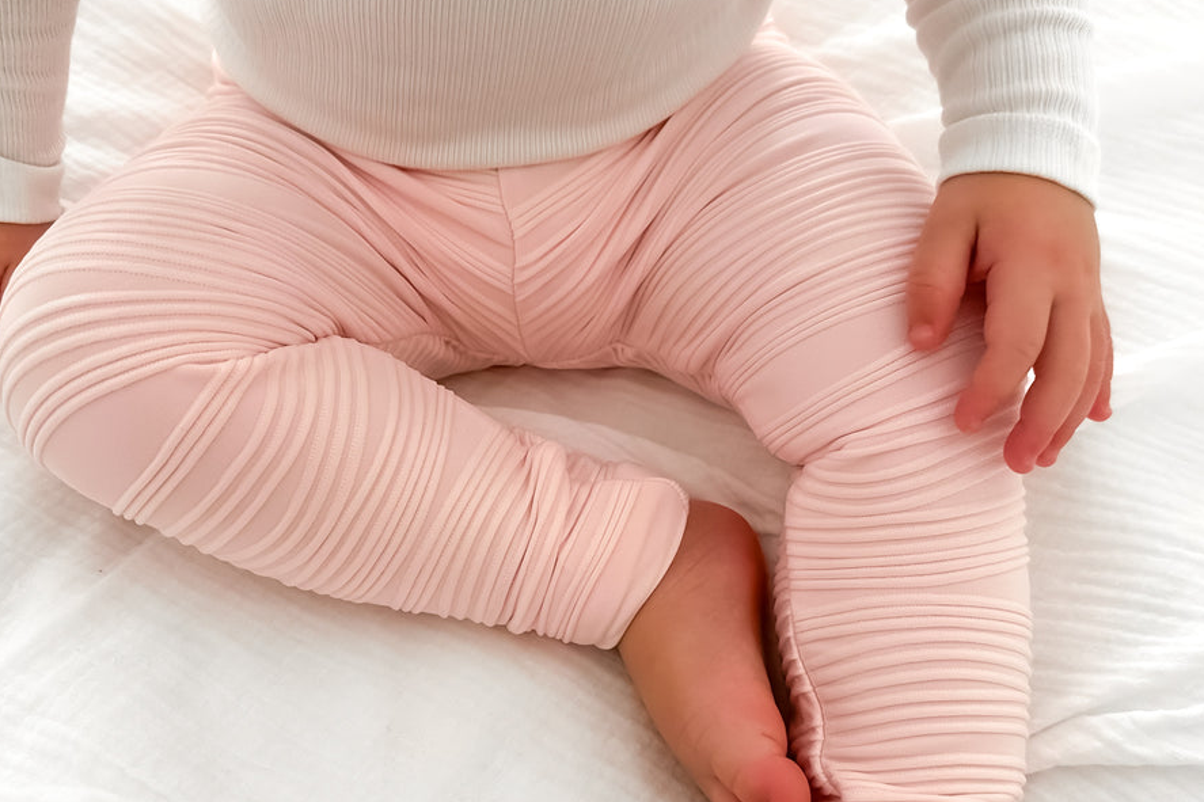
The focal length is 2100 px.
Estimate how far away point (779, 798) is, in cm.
62.2
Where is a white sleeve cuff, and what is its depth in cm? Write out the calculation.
Position in the image: (1024, 149)
Endpoints: (939, 139), (1100, 159)
Size in pixels = sqrt((1100 - 939)**2 + (159 - 139)**2) = 162 px
Physical size ~ 5.2 cm
Depth = focal length * physical size / size in pixels = 2100 * 5.2 / 162 = 67.4 cm
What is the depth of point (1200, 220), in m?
0.759
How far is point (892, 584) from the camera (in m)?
0.643
